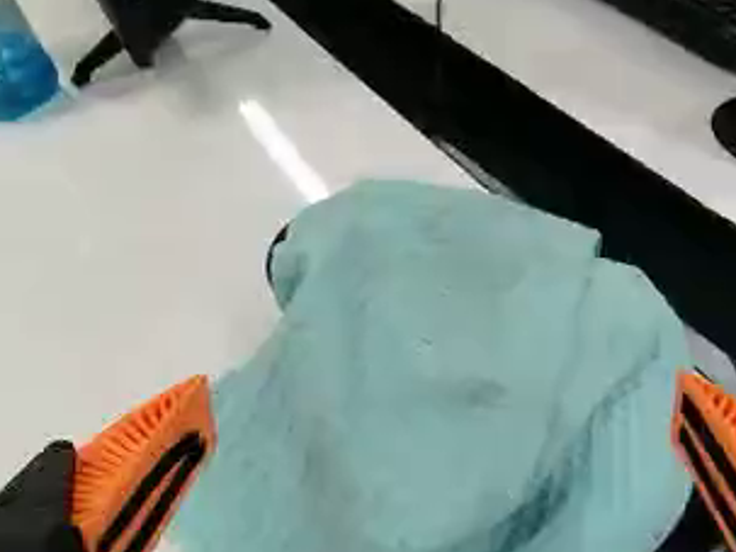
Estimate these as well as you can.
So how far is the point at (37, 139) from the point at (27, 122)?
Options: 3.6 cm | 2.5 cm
2.5 cm
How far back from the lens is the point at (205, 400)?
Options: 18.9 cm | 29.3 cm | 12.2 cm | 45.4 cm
18.9 cm
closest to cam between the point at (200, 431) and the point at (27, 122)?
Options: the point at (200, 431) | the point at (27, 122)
the point at (200, 431)
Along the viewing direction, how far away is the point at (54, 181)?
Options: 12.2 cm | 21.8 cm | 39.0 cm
39.0 cm
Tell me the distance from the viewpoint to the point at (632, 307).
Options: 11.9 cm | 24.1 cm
24.1 cm
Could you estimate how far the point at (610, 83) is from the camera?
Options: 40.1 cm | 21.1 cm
40.1 cm
